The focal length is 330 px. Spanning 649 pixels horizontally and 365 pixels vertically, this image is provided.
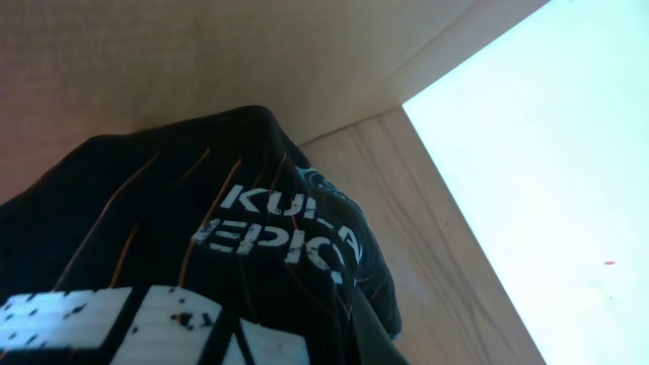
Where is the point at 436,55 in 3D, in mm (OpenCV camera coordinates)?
(129, -151, 388)

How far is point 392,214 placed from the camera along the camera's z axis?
0.493m

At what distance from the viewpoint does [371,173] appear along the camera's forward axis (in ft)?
1.626

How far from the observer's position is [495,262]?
0.582 meters

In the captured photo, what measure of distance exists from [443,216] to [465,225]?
0.198ft

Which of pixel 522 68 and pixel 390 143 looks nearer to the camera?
pixel 522 68

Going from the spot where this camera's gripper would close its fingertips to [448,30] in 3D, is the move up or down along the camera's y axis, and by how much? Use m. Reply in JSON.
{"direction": "up", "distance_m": 0.185}

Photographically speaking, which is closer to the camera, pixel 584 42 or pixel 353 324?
pixel 353 324

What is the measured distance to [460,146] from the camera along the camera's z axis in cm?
55.0

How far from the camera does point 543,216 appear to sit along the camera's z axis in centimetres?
49.9

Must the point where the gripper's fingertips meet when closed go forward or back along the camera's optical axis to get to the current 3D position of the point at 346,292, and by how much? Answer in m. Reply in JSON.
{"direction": "back", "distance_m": 0.021}

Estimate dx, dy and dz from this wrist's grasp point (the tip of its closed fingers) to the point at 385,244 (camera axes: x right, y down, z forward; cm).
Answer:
(8.3, 5.3, 37.0)

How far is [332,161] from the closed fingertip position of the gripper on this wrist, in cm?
37.1

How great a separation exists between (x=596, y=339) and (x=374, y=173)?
0.434 m

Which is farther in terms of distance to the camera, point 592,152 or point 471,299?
point 471,299

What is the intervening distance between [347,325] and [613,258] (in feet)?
1.833

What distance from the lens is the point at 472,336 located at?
1.641 ft

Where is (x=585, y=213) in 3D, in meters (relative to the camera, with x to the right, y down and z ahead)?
(0.363, 0.042, 0.458)

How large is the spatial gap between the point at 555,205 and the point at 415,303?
0.832ft

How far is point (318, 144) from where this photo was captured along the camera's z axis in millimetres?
458

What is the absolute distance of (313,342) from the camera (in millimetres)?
60

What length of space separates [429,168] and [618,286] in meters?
0.312

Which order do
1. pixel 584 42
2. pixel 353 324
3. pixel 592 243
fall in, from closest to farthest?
pixel 353 324 < pixel 584 42 < pixel 592 243

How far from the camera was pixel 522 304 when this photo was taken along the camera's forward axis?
0.575 m

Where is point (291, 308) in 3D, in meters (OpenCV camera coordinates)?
(-0.007, 0.024, 0.064)

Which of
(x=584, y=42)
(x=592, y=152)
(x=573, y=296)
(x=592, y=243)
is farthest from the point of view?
(x=573, y=296)
